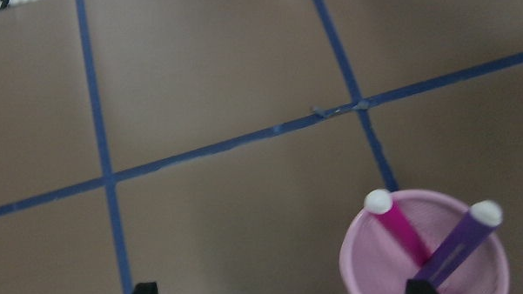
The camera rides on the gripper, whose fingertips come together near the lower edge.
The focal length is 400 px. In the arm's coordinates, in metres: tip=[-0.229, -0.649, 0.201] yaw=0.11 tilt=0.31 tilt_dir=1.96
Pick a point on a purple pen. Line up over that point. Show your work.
Purple pen: at (482, 219)
Where the gripper would land: (285, 251)
Error right in the picture ≈ 0.126 m
Error up in the picture ≈ 0.025 m
Picture right, in the arm's axes = (cos(yaw), sin(yaw)) = (cos(0.11), sin(0.11)) = (0.994, 0.110)
Picture up, in the arm's axes = (-sin(yaw), cos(yaw)) = (-0.110, 0.994)
Move = error right * picture right + error up * picture up = 0.126 * (0.994, 0.110) + 0.025 * (-0.110, 0.994) = (0.122, 0.039) m
Target = tip + move = (-0.229, -0.649) + (0.122, 0.039) = (-0.107, -0.610) m
Distance to move = sqrt(0.122^2 + 0.039^2) = 0.128 m
Lined up to begin with (within 0.02 m)? 0.128 >= 0.02, so no
